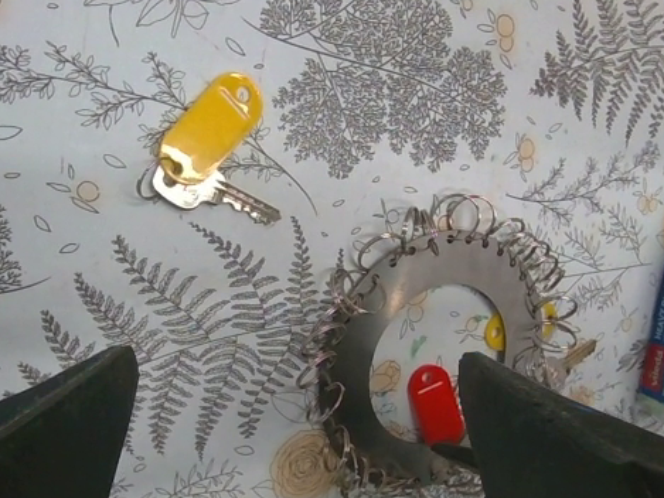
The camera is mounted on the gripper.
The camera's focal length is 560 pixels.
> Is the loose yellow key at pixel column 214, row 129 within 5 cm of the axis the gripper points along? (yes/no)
Yes.
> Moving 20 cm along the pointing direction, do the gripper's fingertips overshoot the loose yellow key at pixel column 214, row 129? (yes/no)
Yes.
